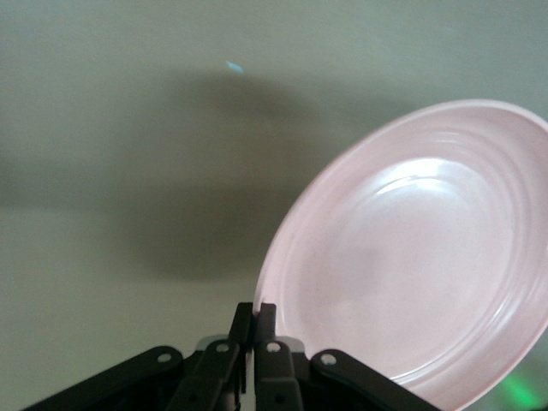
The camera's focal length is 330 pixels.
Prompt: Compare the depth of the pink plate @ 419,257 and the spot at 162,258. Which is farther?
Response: The spot at 162,258

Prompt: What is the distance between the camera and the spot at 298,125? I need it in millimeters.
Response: Approx. 302 mm

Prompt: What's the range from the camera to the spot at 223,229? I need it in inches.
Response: Approx. 13.1 in

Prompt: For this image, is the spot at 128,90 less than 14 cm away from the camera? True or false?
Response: False

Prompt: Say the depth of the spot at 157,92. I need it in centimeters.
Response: Approx. 26.1 cm

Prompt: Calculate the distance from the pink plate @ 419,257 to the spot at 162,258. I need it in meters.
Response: Approx. 0.242 m

